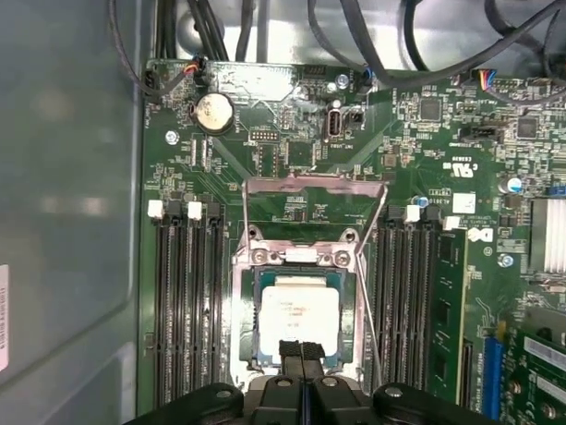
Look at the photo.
(1) Work out how far pixel (203, 60) is from the camera's viewpoint. Measure in mm. Answer in a sentence.
Solution: The camera is 194 millimeters from pixel (203, 60).
(2) What distance is pixel (308, 104) from the camera at? Measure in mm. Answer in a sentence.
Solution: I'd say 211 millimeters.
(3) Which one is less deep in the scene, the motherboard seen at (428, 157) or pixel (109, 265)? Answer in a sentence.
Solution: Pixel (109, 265) is closer to the camera.
(4) From the camera, how far is the cpu seen at (301, 309)? Measure in mm. Answer in a sentence.
Solution: It's roughly 204 millimeters from the lens.
(5) Length of the straight line joining the socket seen at (259, 346) and the cpu seen at (301, 309)? Measure in mm. Tell me briefly.
Solution: Looks like 31 millimeters.
